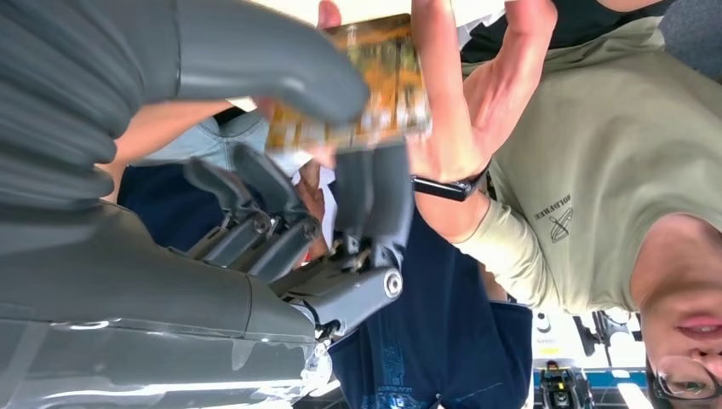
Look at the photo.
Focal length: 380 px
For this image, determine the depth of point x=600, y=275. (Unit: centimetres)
The camera is 47.2 cm from point x=600, y=275.
